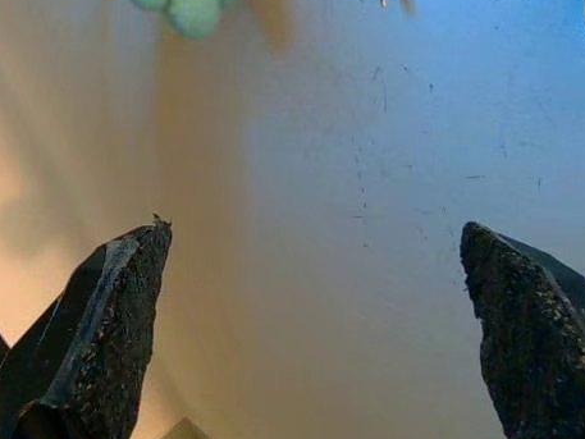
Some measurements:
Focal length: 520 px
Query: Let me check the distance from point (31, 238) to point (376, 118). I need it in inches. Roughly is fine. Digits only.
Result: 28
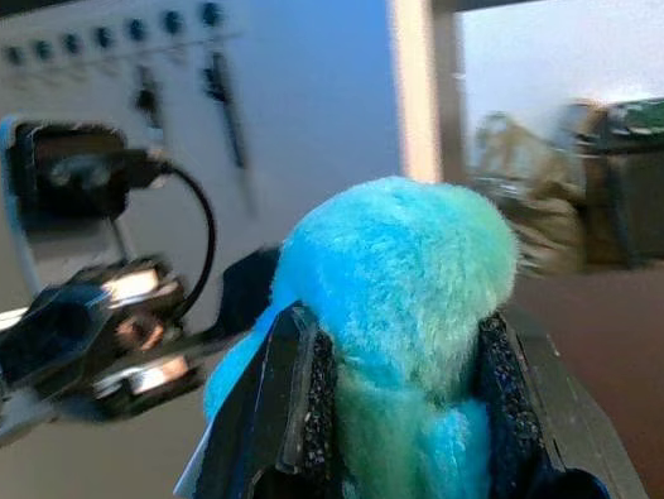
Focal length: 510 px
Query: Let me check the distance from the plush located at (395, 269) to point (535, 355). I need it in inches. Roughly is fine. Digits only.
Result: 1
